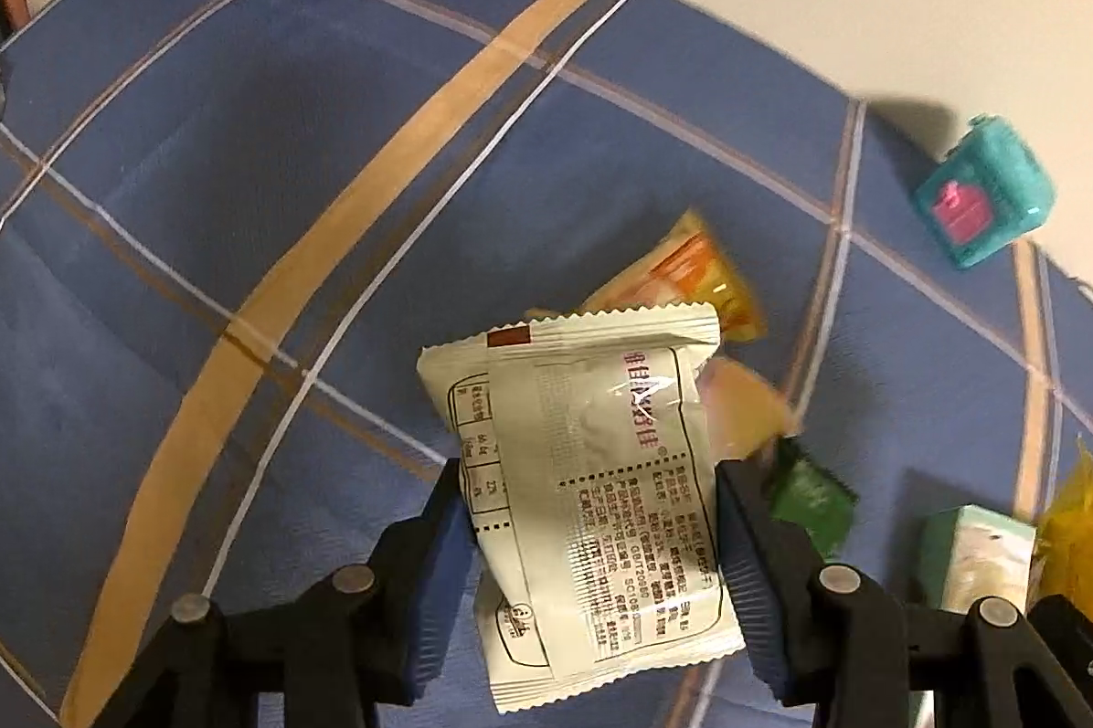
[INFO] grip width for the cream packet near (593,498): 48 millimetres
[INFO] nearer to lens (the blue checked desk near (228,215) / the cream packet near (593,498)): the cream packet
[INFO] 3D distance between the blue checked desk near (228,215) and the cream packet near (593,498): 225 millimetres
